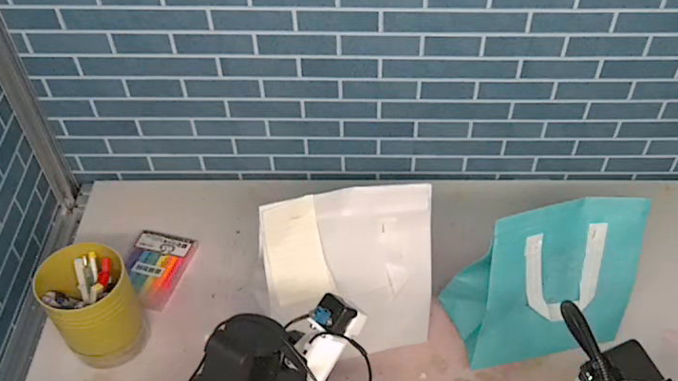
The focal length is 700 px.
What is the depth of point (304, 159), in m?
1.222
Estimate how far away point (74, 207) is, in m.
1.238
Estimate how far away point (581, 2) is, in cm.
99.9
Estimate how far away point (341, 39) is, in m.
1.046
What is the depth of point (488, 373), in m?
0.998
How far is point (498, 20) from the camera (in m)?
1.018
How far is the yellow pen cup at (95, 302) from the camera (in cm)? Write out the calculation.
True span ≈ 18.9 cm
Edges: (54, 246), (136, 357)
Span in pixels = √((136 - 54)² + (357 - 246)²) = 138 px
Depth = focal length · true span / span in pixels = 700 · 18.9 / 138 = 95.9 cm
